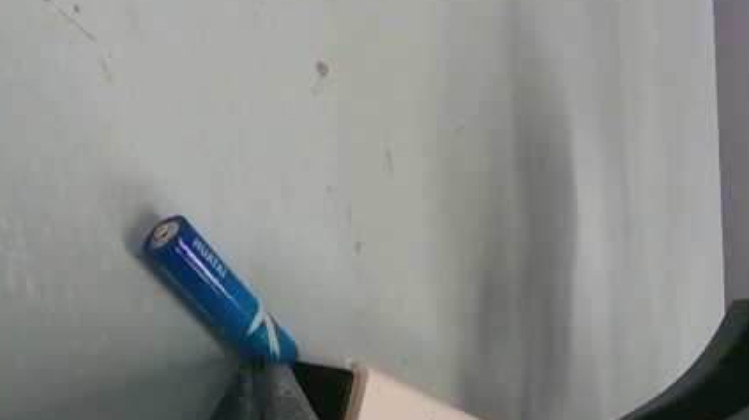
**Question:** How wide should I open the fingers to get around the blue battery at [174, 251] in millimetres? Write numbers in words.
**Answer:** Eleven millimetres

